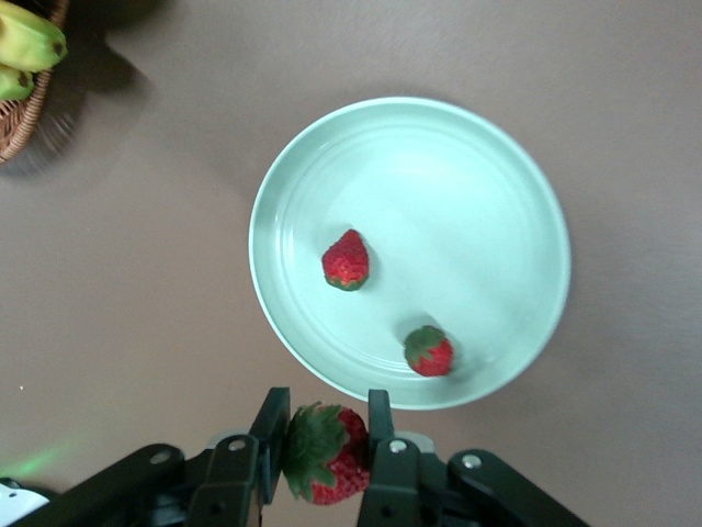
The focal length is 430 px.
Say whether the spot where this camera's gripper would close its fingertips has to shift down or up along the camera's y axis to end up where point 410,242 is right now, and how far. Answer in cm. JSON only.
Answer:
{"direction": "up", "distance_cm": 7.9}

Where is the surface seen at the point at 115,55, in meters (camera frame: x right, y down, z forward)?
(-0.173, -0.154, 0.305)

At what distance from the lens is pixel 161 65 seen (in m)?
0.298

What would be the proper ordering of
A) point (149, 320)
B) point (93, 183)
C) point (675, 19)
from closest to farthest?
1. point (675, 19)
2. point (93, 183)
3. point (149, 320)

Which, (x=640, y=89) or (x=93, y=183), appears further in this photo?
(x=93, y=183)

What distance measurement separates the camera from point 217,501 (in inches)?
3.43

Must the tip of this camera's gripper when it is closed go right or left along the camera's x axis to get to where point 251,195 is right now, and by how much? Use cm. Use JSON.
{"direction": "left", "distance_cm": 6.4}

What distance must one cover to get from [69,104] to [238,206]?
0.162 m

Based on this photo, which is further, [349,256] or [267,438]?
[349,256]

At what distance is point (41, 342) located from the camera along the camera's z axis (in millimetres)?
428

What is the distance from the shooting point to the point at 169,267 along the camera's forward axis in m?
0.349

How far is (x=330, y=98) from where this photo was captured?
27.0cm

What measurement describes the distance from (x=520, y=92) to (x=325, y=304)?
18.2 cm

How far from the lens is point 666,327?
25.1 cm

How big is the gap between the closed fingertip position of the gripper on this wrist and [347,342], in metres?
0.144

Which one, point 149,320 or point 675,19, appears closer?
point 675,19

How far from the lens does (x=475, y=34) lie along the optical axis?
0.775ft

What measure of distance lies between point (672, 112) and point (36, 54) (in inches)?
14.17

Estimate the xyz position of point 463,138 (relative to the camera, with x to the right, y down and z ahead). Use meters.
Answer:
(0.062, -0.074, 0.242)

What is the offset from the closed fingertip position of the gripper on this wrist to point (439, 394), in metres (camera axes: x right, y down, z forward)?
(0.067, 0.022, 0.120)

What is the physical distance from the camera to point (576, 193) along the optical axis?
245 mm

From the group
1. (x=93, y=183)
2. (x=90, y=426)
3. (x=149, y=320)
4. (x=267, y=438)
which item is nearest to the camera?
(x=267, y=438)

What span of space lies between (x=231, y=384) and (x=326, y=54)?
0.886 feet

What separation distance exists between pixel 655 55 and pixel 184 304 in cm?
35.6

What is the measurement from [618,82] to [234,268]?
27.5 centimetres

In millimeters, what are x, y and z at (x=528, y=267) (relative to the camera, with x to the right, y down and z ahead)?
(104, -1, 253)

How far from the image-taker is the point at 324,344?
309mm
